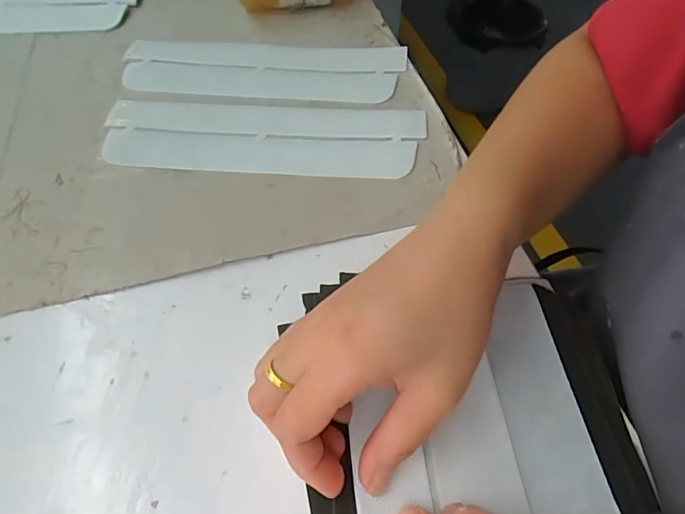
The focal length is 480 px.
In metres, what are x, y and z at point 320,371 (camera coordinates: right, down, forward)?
(-0.008, 0.043, 0.183)

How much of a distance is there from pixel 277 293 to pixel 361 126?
0.148 meters

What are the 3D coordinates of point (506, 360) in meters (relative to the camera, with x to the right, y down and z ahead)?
(0.080, 0.050, 0.236)

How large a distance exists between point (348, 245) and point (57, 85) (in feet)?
0.898

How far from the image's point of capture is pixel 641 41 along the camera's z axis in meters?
0.236

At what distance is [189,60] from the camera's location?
1.309 feet

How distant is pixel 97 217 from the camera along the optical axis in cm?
30.1

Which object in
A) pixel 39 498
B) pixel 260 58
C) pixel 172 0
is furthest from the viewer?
pixel 172 0

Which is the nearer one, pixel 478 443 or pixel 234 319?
pixel 478 443

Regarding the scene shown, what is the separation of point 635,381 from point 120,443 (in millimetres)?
226

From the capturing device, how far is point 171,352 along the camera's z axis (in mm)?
250

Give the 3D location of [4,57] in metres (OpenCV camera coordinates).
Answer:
(-0.274, -0.161, 0.393)

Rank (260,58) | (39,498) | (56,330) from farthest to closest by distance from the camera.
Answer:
(260,58), (56,330), (39,498)

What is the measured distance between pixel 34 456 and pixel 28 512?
0.076 ft

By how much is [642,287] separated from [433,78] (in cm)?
162.7

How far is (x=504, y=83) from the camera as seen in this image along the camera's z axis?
160.8 cm

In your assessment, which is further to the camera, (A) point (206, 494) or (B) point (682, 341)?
(A) point (206, 494)

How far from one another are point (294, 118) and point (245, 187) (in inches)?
2.96

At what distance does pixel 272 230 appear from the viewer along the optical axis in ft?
0.961

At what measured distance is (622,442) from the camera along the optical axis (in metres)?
0.214

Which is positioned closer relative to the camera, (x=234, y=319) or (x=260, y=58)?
(x=234, y=319)

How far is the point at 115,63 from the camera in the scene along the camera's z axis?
39.7cm

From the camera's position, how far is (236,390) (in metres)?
0.237
